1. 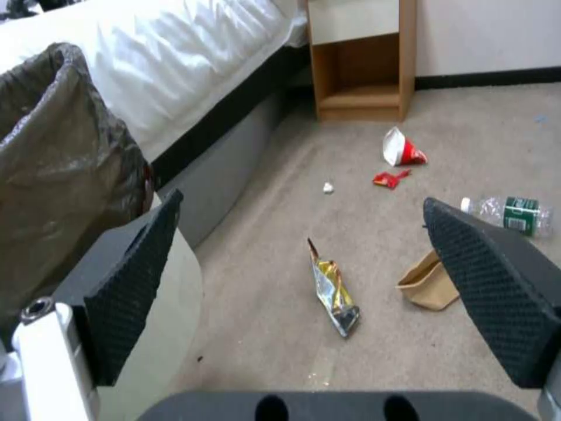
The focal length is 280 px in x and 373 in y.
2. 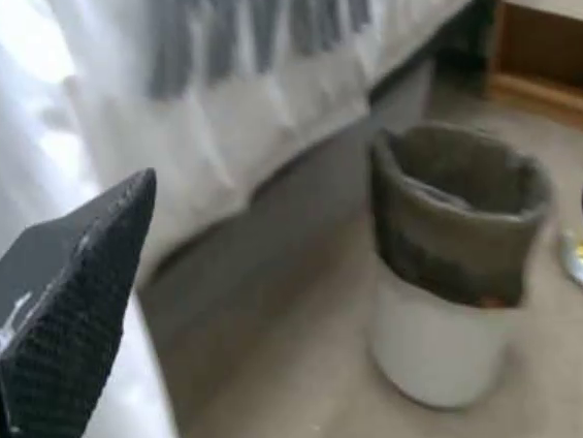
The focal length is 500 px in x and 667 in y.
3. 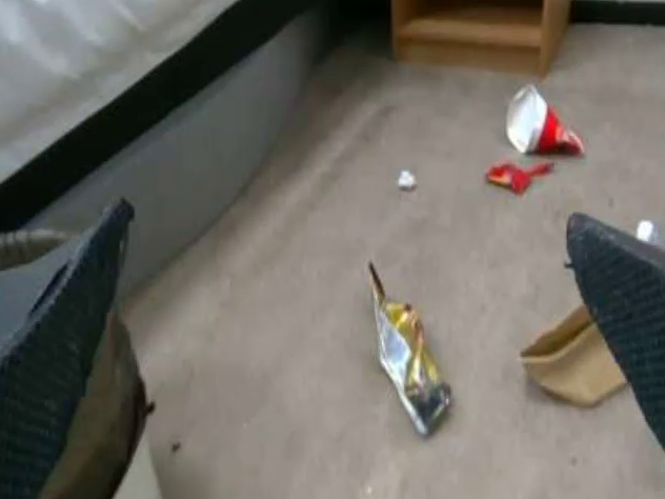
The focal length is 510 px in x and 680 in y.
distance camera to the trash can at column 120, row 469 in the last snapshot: 443 mm
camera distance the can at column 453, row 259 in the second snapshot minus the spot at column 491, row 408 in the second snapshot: -122 mm
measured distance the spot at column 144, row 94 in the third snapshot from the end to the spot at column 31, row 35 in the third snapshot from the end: 202 mm
